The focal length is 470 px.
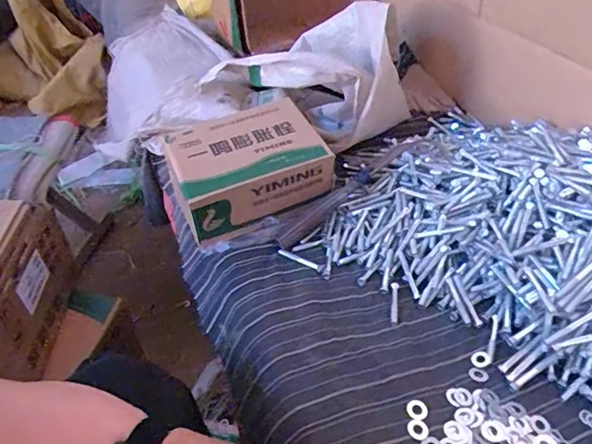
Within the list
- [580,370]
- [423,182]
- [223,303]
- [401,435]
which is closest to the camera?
[401,435]

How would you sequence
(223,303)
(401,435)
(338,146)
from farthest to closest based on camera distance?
1. (338,146)
2. (223,303)
3. (401,435)

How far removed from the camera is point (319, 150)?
55.7cm

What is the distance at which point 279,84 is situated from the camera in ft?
2.425

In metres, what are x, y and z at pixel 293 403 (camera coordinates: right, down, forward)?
(-0.002, 0.158, 0.415)

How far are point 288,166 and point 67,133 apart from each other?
66.2cm

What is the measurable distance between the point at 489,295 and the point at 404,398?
0.156 metres

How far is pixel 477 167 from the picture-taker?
22.82 inches

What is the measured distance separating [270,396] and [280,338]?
0.184 feet

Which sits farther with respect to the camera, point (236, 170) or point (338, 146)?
point (338, 146)

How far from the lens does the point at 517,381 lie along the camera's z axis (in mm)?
441

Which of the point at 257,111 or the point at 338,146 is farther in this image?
the point at 338,146

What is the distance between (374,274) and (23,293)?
0.485 m

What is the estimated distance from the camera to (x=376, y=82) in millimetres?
658

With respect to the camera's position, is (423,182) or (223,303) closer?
(223,303)

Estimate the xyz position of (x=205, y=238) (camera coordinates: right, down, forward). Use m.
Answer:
(-0.108, 0.020, 0.563)

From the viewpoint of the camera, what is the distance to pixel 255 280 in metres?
0.520

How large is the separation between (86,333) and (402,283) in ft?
1.828

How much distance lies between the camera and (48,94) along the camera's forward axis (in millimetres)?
1458

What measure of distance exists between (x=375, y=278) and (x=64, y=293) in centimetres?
53.3

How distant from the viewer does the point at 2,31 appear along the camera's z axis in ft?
4.790

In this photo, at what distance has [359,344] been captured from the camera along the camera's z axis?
0.458 meters

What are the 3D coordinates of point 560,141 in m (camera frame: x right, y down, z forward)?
(0.314, -0.096, 0.571)
